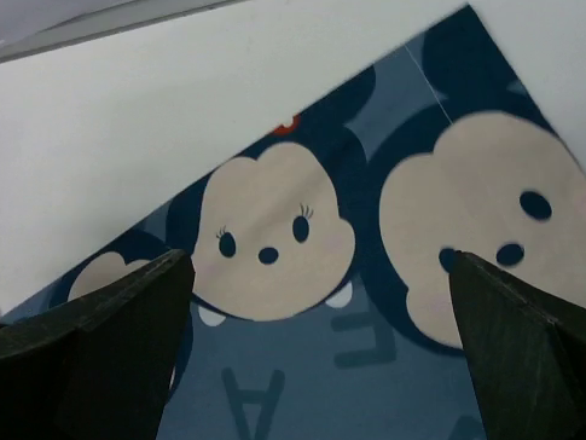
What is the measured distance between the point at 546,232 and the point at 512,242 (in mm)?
19

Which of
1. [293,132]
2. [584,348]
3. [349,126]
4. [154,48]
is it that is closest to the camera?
[584,348]

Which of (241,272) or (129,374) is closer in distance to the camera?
(129,374)

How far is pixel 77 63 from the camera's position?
501 mm

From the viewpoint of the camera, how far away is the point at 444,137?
0.970 ft

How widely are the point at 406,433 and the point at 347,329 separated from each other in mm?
68

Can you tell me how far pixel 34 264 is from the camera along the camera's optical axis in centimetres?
46.7

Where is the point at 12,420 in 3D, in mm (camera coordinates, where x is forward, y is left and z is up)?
(69, 39, -28)

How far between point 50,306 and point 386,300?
1.029 feet

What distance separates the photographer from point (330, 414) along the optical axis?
29.9cm

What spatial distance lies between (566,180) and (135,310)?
0.797ft

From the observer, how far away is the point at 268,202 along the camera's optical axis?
1.147ft

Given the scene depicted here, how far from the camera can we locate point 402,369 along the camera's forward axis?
11.10 inches

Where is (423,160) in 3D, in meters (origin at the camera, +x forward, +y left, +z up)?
(0.299, -0.084, 0.038)

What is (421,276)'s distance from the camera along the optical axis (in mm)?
287

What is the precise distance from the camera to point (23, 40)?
566 mm

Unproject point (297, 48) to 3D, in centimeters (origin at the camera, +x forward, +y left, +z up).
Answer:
(36.6, -0.4, 13.4)

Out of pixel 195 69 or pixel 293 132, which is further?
pixel 195 69

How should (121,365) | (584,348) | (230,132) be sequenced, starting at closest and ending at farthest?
(584,348)
(121,365)
(230,132)

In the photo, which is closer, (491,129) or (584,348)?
(584,348)

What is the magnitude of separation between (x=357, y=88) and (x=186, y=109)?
0.516 ft

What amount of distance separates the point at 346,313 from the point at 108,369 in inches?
8.78

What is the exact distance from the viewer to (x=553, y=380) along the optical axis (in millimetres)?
80
